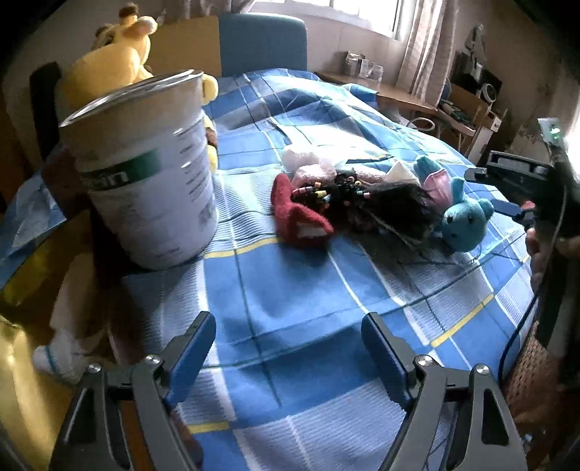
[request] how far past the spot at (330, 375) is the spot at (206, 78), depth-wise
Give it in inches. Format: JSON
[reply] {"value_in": 1.4}
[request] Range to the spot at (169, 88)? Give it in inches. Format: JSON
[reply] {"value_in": 3.8}
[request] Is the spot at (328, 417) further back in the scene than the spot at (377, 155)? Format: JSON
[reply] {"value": false}
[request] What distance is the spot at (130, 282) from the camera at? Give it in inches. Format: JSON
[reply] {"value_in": 7.3}
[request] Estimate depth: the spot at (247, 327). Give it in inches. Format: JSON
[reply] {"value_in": 6.9}
